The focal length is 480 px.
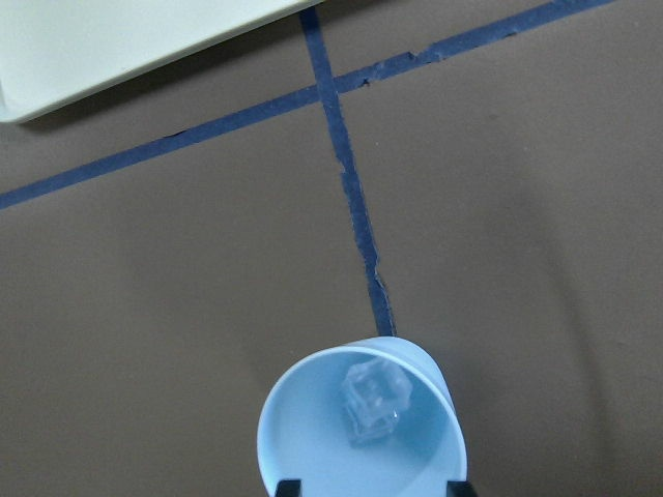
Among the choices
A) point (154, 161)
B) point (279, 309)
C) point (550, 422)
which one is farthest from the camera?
point (154, 161)

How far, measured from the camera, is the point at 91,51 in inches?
11.72

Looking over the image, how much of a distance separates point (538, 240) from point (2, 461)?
0.357m

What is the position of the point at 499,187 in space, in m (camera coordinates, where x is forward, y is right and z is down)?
(0.242, 0.084, -0.030)

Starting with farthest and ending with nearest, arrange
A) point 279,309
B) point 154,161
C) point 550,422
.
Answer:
point 154,161 > point 279,309 > point 550,422

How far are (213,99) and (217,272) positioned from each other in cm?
10.1

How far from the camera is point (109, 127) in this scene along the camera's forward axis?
297mm

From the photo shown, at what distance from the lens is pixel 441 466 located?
0.207 meters

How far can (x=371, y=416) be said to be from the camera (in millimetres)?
241

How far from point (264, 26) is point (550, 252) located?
19.8 cm

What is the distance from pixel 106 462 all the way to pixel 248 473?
0.094 metres

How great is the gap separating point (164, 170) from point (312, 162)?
0.092 m

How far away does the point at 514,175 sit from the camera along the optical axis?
240 millimetres

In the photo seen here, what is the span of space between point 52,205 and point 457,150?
0.825 feet

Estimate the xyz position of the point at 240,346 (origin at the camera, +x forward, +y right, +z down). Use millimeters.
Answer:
(274, -52, 57)

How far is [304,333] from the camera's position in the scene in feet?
0.868

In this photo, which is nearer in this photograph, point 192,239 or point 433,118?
point 433,118

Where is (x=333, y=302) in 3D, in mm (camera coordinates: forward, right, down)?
(261, 0, 31)

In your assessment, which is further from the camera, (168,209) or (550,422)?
(168,209)

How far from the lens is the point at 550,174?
0.775ft

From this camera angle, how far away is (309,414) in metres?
0.214

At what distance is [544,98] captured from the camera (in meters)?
0.238

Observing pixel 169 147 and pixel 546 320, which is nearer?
pixel 546 320
